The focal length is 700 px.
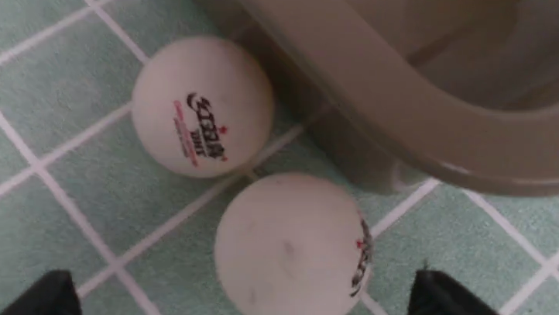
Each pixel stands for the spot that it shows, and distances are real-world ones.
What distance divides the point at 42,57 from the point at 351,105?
0.434 feet

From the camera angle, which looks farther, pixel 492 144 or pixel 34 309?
pixel 492 144

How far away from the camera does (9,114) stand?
20.9 cm

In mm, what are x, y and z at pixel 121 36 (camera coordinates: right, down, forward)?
(-52, -40, 228)

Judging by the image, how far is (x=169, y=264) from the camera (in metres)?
0.193

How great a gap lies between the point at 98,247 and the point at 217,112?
5.3cm

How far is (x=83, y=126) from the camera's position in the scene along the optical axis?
0.690ft

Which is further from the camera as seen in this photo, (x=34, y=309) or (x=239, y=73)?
(x=239, y=73)

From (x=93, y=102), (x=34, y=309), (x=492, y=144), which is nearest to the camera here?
(x=34, y=309)

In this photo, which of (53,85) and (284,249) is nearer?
(284,249)

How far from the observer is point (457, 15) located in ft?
0.809

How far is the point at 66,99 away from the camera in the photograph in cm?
21.4

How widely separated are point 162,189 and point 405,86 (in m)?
0.099

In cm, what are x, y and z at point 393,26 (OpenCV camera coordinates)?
(3.9, -4.5, 24.1)

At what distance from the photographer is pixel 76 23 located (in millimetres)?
228

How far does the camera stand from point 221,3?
213 mm

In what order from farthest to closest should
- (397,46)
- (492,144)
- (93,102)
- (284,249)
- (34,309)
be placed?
(397,46), (93,102), (284,249), (492,144), (34,309)

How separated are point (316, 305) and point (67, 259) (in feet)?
0.235

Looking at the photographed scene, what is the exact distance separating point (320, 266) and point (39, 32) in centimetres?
12.7

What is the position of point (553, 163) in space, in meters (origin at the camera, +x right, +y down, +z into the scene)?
(0.045, 0.001, 0.120)

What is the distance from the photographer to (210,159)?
0.601 ft

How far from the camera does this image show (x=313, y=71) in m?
0.128

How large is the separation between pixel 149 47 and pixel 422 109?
12.6 cm
